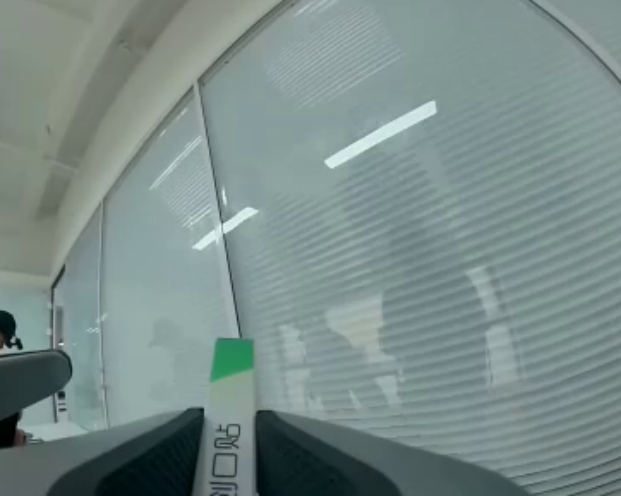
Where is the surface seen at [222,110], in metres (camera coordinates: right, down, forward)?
(-0.301, -0.521, 0.888)

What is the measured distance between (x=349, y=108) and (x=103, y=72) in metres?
2.209

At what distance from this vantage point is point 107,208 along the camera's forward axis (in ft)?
4.274

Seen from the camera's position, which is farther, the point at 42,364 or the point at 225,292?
the point at 225,292

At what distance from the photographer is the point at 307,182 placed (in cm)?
64.7

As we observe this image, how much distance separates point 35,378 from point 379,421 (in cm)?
54.6

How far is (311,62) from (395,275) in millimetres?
652

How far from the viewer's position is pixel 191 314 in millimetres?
751

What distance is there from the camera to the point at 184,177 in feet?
3.009

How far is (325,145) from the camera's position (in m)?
0.645

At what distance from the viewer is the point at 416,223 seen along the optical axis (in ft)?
1.678

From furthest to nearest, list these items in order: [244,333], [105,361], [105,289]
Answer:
[105,289] → [105,361] → [244,333]

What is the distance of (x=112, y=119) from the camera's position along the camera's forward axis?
5.311 feet

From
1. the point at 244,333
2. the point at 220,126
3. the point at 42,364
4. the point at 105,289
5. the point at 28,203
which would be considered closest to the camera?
the point at 42,364

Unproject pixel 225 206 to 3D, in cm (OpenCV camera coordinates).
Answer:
(-25.6, -13.3, 77.3)

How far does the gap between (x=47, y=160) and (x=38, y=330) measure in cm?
188.9

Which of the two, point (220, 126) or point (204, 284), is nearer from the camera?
point (204, 284)

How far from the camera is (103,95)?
65.47 inches

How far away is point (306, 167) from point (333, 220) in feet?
0.544

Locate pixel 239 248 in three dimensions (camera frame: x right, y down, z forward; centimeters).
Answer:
(-19.8, -0.3, 71.3)

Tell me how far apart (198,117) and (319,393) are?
3.503 feet

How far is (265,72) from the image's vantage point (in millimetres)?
814
